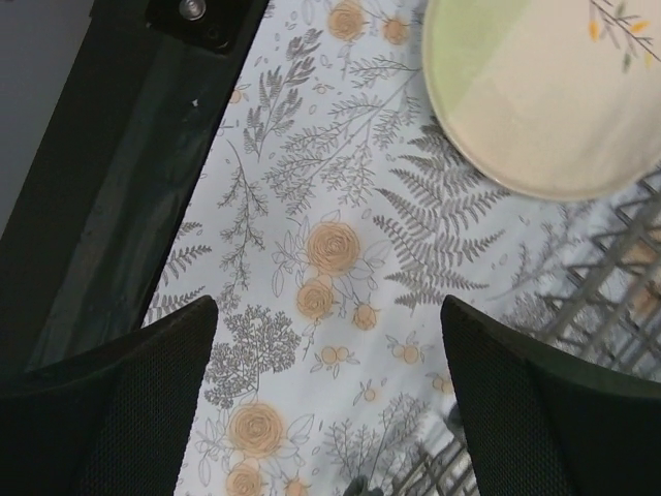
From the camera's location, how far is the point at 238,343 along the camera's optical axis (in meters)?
0.30

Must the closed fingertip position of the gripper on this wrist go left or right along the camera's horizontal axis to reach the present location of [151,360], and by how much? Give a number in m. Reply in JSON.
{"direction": "left", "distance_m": 0.041}

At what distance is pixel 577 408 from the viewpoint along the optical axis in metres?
0.07

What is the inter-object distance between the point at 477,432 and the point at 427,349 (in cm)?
19.5

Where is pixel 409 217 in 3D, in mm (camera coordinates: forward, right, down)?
(307, 59, -26)

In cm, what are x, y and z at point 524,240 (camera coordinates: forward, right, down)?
(30.6, 14.6, -0.9)

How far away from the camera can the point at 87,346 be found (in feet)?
1.00

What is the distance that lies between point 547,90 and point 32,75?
0.40 m

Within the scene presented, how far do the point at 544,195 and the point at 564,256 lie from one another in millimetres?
49

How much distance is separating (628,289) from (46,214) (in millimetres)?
443

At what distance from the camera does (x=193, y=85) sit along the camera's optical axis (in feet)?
1.02

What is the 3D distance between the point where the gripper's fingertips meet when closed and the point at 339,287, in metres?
0.16

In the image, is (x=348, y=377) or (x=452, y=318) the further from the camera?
(x=348, y=377)

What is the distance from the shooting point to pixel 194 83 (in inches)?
12.24

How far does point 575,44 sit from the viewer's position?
311 mm

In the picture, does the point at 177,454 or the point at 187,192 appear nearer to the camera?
the point at 177,454

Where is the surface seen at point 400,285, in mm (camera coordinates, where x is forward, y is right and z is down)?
(305, 52, 25)

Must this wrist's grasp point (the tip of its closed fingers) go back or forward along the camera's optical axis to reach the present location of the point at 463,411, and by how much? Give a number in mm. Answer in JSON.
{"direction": "back", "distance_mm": 26}

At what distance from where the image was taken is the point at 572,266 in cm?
30.4

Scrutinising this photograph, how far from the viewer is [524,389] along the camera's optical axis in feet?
0.28

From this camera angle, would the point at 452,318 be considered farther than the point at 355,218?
No

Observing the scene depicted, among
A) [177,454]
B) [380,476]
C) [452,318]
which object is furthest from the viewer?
[380,476]

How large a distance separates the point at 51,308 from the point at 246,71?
23.4cm

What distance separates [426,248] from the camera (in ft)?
1.00

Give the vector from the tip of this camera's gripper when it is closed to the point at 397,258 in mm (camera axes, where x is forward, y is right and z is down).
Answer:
(156, 51, -14)

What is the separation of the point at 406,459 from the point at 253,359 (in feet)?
0.45

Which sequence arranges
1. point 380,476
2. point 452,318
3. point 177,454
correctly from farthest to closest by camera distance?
point 380,476
point 452,318
point 177,454
